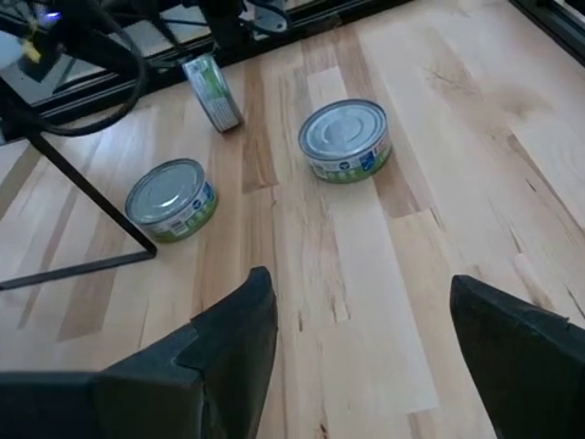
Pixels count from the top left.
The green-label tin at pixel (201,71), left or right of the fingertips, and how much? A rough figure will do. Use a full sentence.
Seen from the wrist camera, the green-label tin at pixel (201,71) is offset from the fingertips by 6in to the left.
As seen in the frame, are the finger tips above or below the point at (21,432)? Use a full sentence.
In the frame, the finger tips are above the point at (21,432).
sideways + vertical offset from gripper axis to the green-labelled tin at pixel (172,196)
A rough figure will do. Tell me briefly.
Go 6in to the left and 2in down.
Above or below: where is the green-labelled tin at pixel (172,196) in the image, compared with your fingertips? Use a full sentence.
In the image, the green-labelled tin at pixel (172,196) is above the fingertips.
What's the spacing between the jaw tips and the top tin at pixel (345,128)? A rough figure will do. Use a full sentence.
Measured at the fingertips, my distance to the top tin at pixel (345,128) is 11in.
